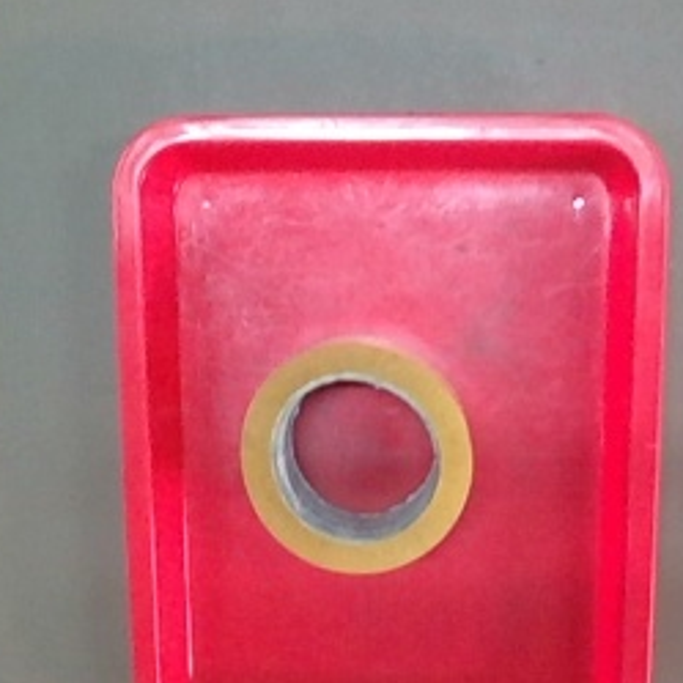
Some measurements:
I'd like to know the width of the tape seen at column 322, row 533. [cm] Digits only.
10.9

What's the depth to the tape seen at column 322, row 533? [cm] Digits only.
51.2

